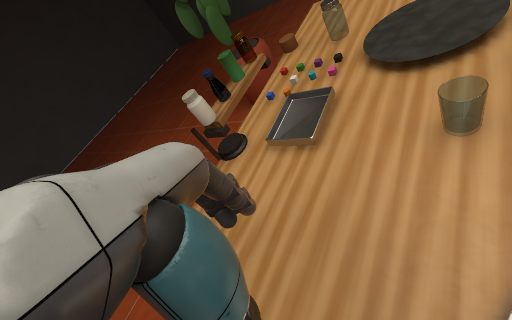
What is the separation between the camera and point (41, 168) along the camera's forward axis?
14.327ft

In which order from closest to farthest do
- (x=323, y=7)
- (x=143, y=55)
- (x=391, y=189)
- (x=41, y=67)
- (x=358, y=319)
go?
(x=358, y=319) < (x=391, y=189) < (x=323, y=7) < (x=41, y=67) < (x=143, y=55)

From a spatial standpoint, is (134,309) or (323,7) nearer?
(323,7)

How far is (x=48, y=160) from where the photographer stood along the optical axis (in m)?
4.44

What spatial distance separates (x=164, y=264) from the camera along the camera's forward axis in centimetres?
8.8

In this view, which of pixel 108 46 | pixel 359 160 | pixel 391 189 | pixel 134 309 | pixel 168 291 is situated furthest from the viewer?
pixel 108 46

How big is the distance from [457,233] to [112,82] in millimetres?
6088

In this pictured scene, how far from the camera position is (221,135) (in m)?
0.90

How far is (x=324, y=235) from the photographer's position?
1.571 feet

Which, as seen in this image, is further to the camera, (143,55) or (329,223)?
(143,55)

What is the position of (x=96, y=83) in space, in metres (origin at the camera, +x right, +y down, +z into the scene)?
(-3.152, -1.512, 4.997)

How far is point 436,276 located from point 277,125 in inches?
20.53

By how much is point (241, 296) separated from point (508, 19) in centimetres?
84.7

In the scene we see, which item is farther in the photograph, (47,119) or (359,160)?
(47,119)

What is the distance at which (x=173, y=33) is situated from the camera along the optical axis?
20.029 feet

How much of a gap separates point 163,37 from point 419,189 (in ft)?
22.52

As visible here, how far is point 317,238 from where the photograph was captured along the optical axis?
482 millimetres

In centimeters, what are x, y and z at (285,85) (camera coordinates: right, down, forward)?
(10.7, -26.9, 91.4)

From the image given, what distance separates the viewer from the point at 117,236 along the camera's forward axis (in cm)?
7.4

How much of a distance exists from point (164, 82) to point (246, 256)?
4.99 metres

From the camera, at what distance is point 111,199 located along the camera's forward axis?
0.261 ft

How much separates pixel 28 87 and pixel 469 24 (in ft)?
18.70

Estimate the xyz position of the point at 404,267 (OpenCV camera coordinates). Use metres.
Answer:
(0.224, 0.162, 0.382)
